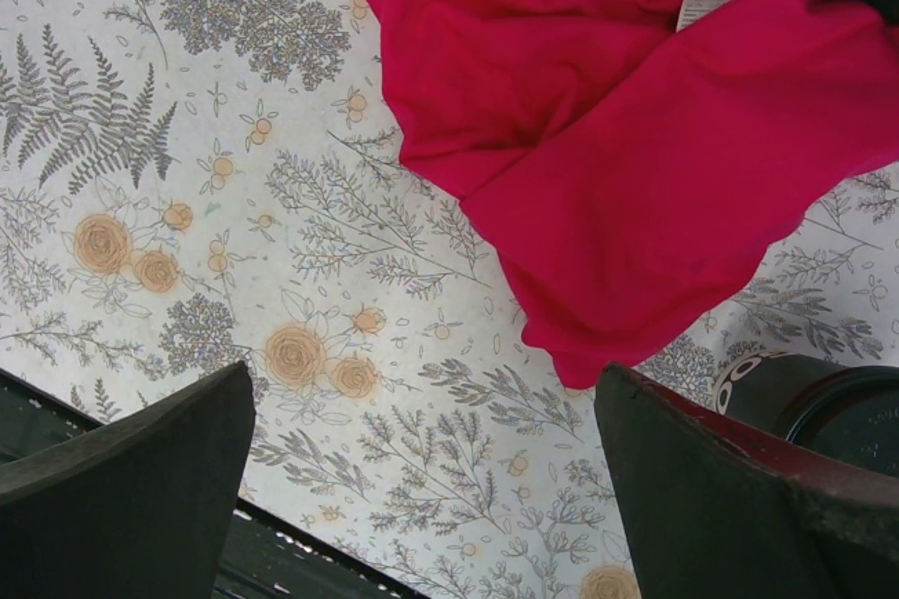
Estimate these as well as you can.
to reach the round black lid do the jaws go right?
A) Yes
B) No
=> A
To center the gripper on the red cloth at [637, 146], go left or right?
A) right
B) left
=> A
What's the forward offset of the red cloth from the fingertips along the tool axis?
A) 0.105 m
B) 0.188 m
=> B
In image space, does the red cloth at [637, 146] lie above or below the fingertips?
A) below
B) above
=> B
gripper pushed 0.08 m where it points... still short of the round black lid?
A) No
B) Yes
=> A
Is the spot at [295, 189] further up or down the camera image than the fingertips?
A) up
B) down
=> A
